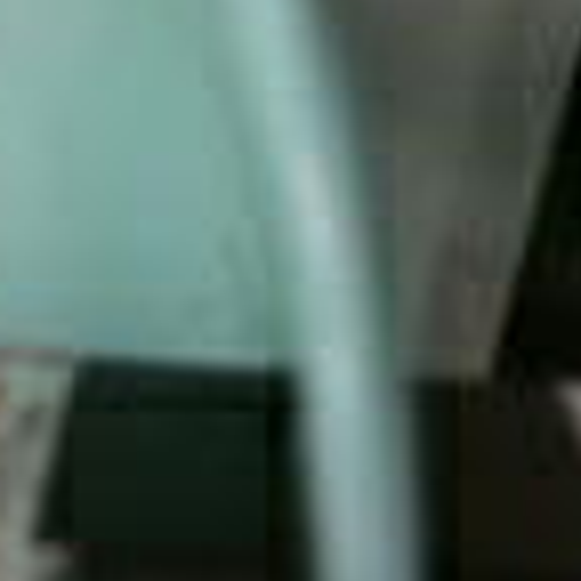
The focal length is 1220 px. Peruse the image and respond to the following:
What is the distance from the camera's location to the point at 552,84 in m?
0.21

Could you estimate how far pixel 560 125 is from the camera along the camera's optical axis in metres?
0.17

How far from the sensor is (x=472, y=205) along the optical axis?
219 millimetres

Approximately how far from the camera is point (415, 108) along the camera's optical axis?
0.22m

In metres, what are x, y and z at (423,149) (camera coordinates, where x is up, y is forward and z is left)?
(0.025, 0.220, -0.024)

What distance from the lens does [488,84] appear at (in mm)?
212

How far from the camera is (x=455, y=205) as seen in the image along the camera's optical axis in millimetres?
221

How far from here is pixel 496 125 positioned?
213 millimetres

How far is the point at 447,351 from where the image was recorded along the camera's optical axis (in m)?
0.23

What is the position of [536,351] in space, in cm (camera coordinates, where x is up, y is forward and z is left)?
(-0.9, 17.5, -3.5)

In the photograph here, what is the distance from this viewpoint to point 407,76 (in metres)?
0.22
